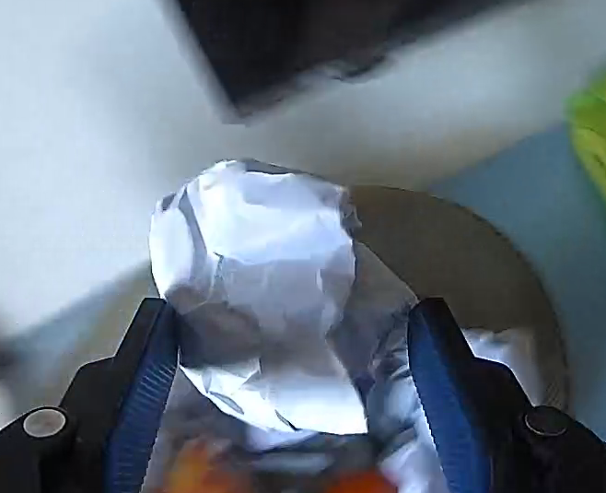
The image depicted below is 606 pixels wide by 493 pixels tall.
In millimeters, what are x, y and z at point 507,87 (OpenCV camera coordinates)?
(136, -102, 347)

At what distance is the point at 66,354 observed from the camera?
41.8 centimetres

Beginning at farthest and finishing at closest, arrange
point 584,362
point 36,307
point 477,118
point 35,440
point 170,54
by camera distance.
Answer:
point 36,307, point 477,118, point 170,54, point 584,362, point 35,440

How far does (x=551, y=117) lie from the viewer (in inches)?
14.40

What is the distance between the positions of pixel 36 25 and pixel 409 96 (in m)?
0.230

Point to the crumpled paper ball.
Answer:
(271, 298)

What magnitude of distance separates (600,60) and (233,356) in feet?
1.126

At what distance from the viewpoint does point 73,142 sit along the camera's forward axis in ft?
1.078

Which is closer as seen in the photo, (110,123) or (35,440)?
(35,440)

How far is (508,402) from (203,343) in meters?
0.070

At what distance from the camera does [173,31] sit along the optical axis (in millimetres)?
296

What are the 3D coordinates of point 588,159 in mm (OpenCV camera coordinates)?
(172, -47, 308)

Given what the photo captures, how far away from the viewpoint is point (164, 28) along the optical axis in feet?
0.965

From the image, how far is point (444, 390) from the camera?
9.6 centimetres

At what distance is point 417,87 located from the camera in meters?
0.340

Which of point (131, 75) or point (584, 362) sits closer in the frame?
point (584, 362)

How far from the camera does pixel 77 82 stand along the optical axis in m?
0.304

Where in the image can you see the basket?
(519, 278)
